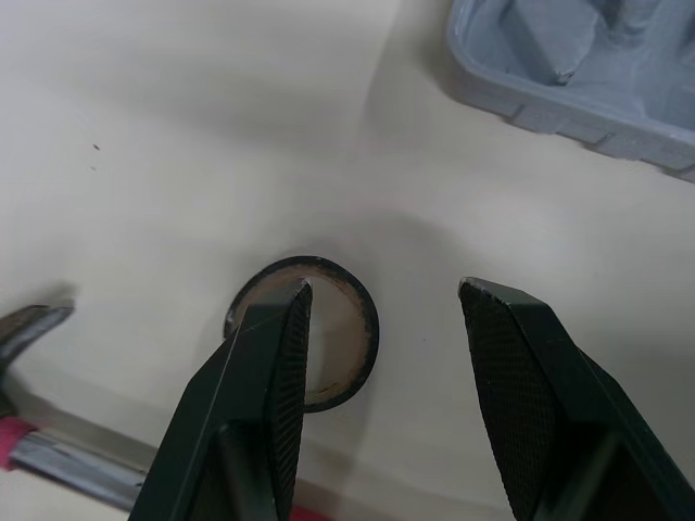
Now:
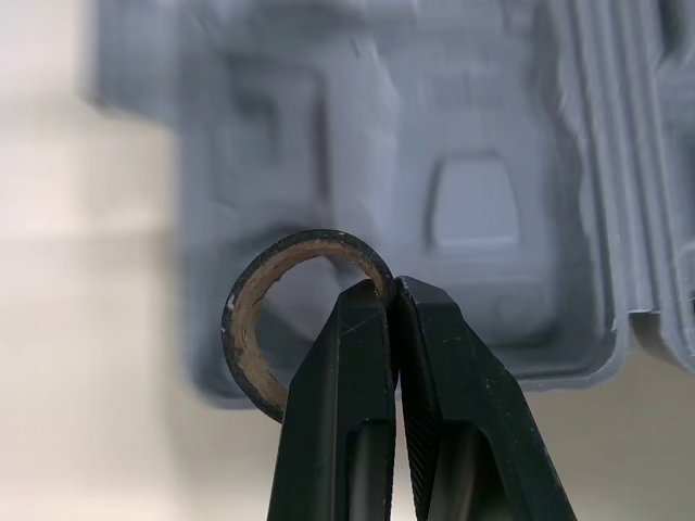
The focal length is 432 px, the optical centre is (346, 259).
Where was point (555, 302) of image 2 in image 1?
out of view
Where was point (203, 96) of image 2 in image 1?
out of view
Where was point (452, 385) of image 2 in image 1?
on the gripper
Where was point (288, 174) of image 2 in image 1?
out of view
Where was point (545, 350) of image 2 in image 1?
out of view
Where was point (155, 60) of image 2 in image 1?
out of view
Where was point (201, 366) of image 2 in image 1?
[461, 26]
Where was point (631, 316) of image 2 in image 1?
out of view
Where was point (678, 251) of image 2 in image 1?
out of view
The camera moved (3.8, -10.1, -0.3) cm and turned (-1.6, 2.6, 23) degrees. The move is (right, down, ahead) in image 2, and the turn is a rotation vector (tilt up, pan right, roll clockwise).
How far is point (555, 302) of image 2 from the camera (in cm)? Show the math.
Same point in image 1: out of view, so can't triangulate
Depth ≈ 12.5 cm
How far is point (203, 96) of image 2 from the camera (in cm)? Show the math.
Same point in image 1: out of view, so can't triangulate
Depth ≈ 12.7 cm
